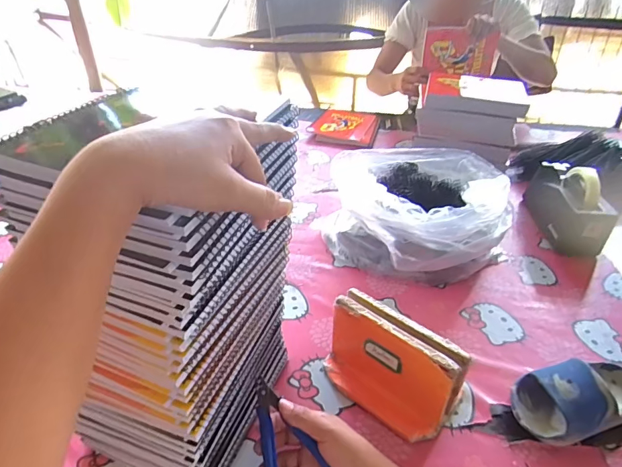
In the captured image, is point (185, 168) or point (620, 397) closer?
point (185, 168)

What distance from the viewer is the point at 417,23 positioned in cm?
143.6

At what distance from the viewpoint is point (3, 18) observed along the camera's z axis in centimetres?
180.8

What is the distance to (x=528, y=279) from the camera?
0.721 meters

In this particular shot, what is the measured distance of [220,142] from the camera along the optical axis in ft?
0.838

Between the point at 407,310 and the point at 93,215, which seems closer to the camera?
the point at 93,215

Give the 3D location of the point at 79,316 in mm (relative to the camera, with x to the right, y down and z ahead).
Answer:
(-115, 41, 213)

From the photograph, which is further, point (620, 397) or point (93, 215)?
point (620, 397)

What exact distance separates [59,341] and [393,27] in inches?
60.14

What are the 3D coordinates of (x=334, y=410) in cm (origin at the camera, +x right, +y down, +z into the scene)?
(2.9, 21.3, 51.4)

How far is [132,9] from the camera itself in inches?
66.83

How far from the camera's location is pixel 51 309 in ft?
0.666

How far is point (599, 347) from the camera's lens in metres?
0.607

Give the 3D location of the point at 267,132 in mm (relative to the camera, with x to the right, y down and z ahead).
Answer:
(-33, -76, 322)

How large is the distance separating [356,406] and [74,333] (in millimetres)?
386

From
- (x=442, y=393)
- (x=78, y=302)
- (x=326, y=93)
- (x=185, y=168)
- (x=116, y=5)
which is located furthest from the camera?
(x=326, y=93)

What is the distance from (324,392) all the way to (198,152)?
38.9 cm

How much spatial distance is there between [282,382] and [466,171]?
0.494 metres

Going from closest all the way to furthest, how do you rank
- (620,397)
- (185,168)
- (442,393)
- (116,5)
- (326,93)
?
(185,168), (442,393), (620,397), (116,5), (326,93)

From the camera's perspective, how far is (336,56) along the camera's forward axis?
190.8cm

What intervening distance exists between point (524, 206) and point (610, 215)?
19.3cm

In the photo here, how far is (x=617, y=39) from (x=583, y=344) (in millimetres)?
1718

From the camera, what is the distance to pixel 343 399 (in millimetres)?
526
